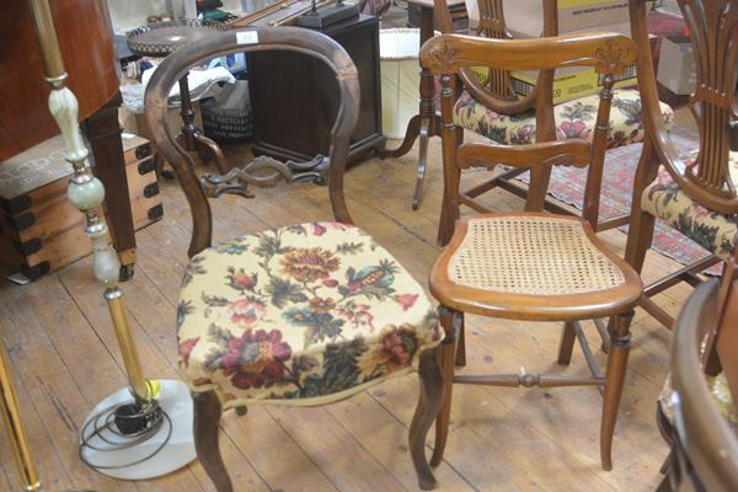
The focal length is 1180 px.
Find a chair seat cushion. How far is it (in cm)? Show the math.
Position in the image: (300, 316)
Endpoints: (177, 324), (431, 306)
Span in the image = √((431 - 177)² + (324 - 306)²) = 255 px
True span ≈ 47.6 cm
Depth = focal length × true span / span in the image = 1180 × 47.6 / 255 = 220.3 cm
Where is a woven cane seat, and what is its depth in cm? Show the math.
Position in the image: (531, 269)
Endpoints: (438, 260), (637, 277)
Span in the image = √((637 - 438)² + (277 - 260)²) = 200 px
True span ≈ 40.2 cm
Depth = focal length × true span / span in the image = 1180 × 40.2 / 200 = 237.2 cm
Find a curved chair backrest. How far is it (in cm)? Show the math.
Position in the image: (251, 44)
Endpoints: (158, 148), (354, 67)
Span in the image = √((354 - 158)² + (148 - 67)²) = 212 px
True span ≈ 42.8 cm
Depth = focal length × true span / span in the image = 1180 × 42.8 / 212 = 238.2 cm
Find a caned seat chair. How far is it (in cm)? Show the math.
Position in the image: (531, 240)
Endpoints: (517, 41), (605, 469)
Span in the image = √((605 - 517)² + (469 - 41)²) = 437 px
True span ≈ 88.9 cm
Depth = focal length × true span / span in the image = 1180 × 88.9 / 437 = 240.1 cm
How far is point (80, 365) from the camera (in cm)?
283.3
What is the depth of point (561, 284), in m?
2.324
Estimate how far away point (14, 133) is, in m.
2.041
